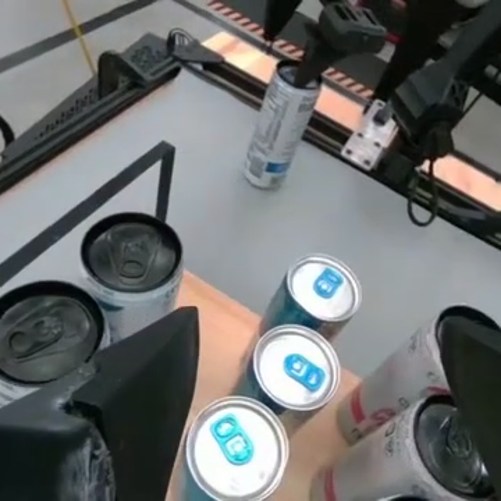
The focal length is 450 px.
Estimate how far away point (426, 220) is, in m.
0.644
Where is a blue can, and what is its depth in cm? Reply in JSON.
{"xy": [317, 298], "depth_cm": 29.5}
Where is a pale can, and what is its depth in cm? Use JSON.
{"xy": [407, 377], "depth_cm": 30.2}
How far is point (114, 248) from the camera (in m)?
0.249
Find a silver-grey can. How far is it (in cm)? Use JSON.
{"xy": [290, 102], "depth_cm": 49.0}
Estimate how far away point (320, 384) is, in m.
0.259
